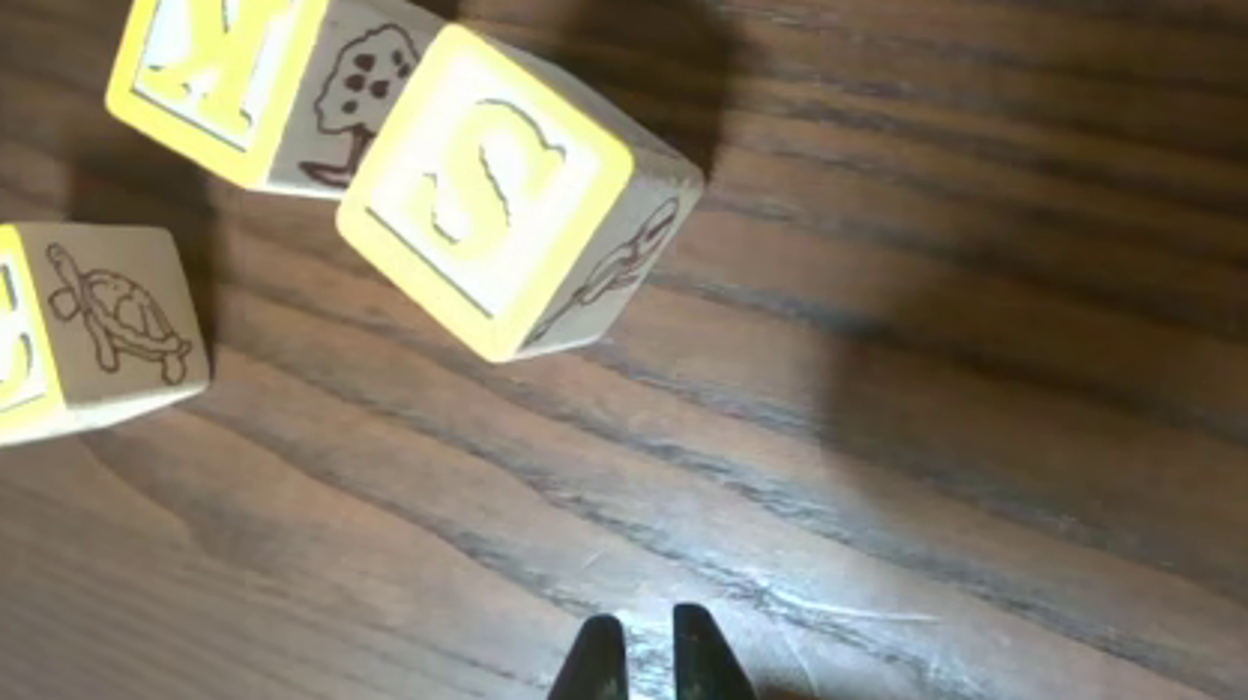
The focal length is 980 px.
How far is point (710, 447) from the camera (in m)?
0.14
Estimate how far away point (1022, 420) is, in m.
0.12
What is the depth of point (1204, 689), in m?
0.12
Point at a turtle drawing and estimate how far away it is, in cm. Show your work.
Pixel: (100, 297)
Opposite edges: (51, 244), (171, 385)
Size in the image = sqrt((171 - 51)^2 + (385 - 244)^2) = 185 px
Actual size: about 2.8 cm
Depth = focal length * actual size / size in the image = 980 * 2.8 / 185 = 14.8 cm
